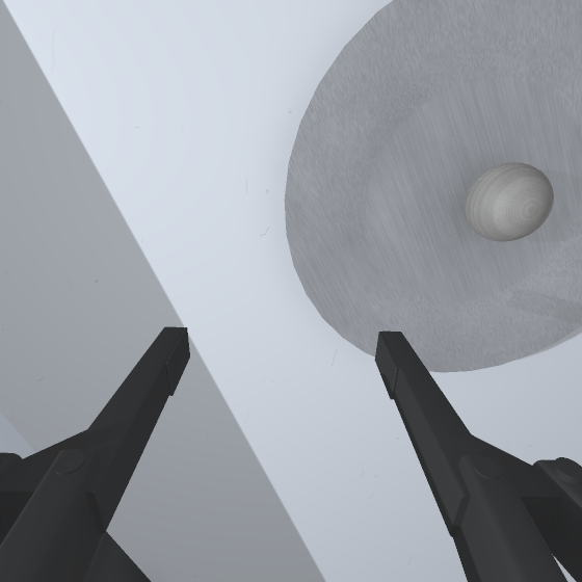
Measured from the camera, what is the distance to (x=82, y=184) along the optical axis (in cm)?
21.1

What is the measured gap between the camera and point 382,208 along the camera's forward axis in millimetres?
217

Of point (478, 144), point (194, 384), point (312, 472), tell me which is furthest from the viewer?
point (312, 472)

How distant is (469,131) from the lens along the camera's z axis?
0.660 ft

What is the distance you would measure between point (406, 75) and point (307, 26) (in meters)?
0.058

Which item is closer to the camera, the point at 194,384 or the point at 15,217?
the point at 15,217

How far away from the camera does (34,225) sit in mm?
219

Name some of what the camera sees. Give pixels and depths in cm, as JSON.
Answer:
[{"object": "plate", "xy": [417, 169], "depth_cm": 20.9}, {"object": "ball", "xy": [508, 202], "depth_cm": 17.8}]

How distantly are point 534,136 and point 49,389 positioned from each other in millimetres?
371

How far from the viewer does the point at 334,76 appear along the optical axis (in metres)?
0.179

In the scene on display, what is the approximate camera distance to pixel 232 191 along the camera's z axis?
215 mm

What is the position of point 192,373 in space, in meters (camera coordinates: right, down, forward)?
(-0.074, 0.063, 0.265)

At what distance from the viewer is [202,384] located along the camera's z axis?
26.9cm

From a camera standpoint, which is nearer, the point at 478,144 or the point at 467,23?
the point at 467,23

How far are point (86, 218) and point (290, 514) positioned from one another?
0.306m

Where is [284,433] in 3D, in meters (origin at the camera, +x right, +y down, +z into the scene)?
(-0.006, 0.119, 0.291)

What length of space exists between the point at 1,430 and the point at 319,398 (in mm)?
385

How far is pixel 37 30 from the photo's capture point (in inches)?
7.13
